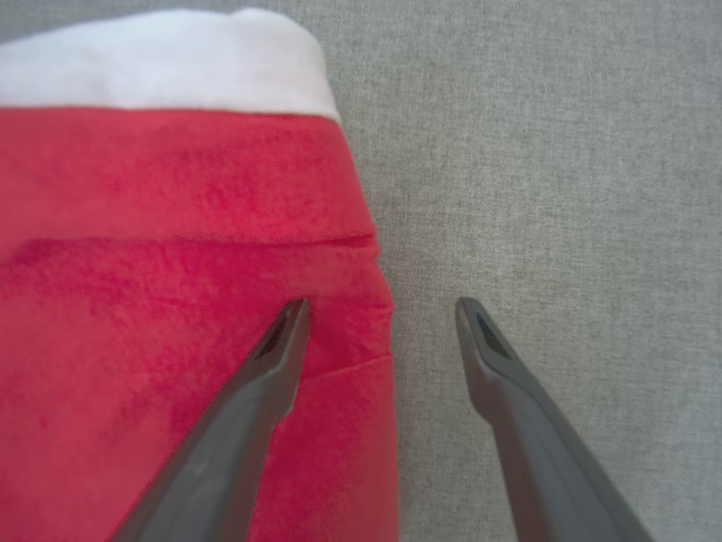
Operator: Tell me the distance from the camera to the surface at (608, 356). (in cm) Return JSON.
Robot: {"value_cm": 11.0}
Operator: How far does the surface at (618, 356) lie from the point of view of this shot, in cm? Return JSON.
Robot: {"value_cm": 11.0}
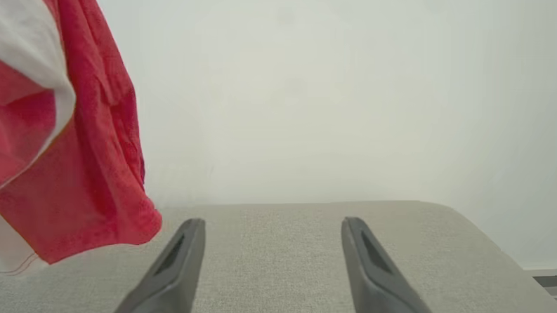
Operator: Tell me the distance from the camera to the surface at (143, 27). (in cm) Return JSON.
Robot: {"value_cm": 56.7}
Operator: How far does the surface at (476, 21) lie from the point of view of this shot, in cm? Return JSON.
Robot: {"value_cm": 59.1}
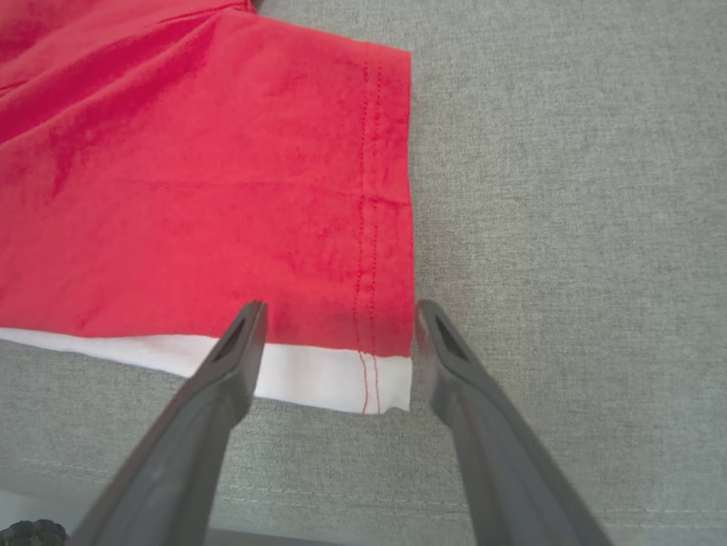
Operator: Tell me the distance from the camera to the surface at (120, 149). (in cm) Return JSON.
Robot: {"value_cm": 15.8}
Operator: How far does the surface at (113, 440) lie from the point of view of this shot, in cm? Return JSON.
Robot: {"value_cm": 15.5}
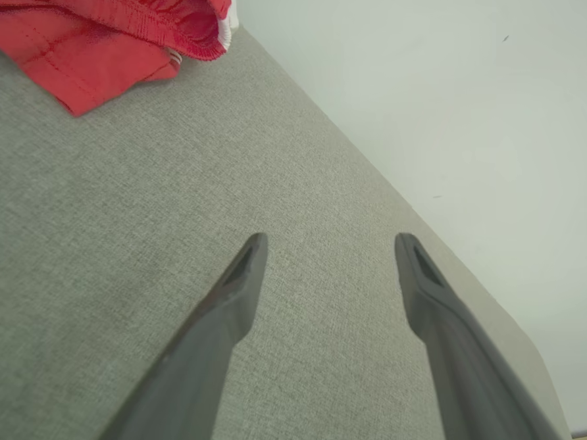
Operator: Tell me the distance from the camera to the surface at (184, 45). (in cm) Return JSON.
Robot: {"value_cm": 19.4}
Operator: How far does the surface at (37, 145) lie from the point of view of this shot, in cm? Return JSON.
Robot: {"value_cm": 14.8}
